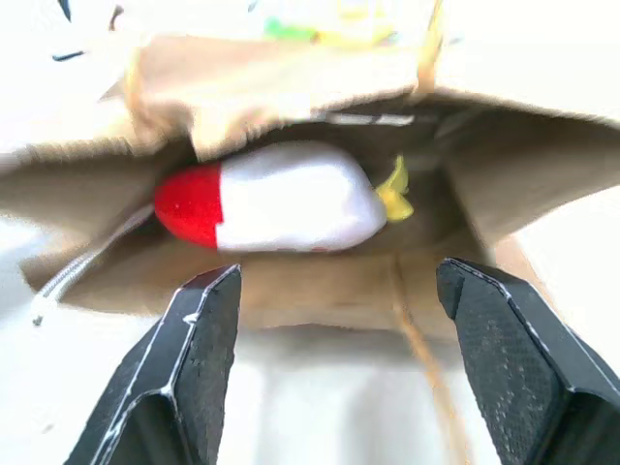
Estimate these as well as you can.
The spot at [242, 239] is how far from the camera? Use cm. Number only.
14.5
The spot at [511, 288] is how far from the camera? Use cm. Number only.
7.3
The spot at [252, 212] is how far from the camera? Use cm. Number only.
14.4
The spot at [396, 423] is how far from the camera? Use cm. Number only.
12.6
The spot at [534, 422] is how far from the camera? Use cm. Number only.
6.2
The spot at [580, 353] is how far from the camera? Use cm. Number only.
6.1
